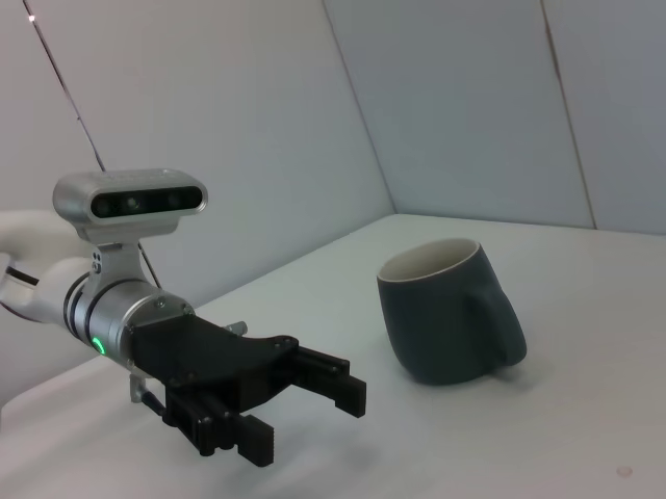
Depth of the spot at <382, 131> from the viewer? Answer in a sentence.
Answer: The distance from the camera to the spot at <382, 131> is 89.6 centimeters.
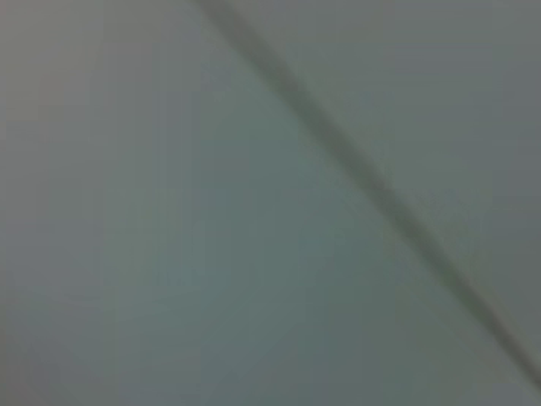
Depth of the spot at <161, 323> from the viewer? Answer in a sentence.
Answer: The distance from the camera to the spot at <161, 323> is 59.2 centimeters.
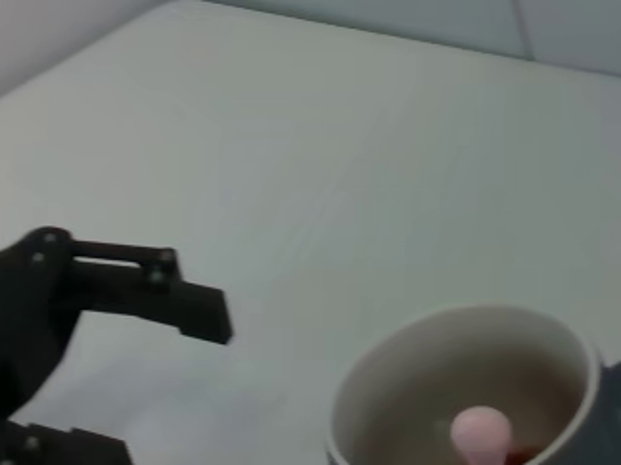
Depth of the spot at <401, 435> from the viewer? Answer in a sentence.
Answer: The distance from the camera to the spot at <401, 435> is 35.7 centimeters.
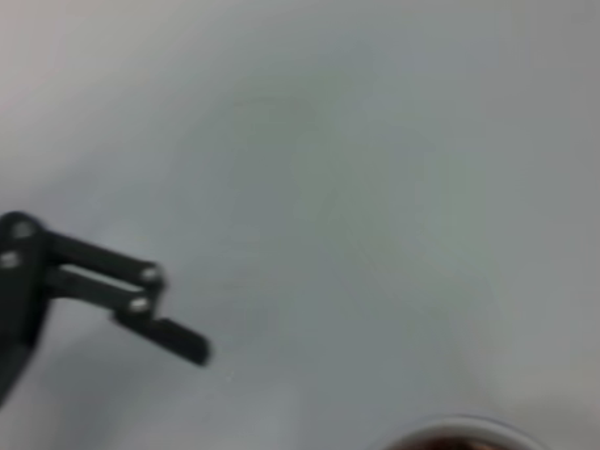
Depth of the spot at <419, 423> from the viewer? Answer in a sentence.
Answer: The distance from the camera to the spot at <419, 423> is 32.5 centimeters.
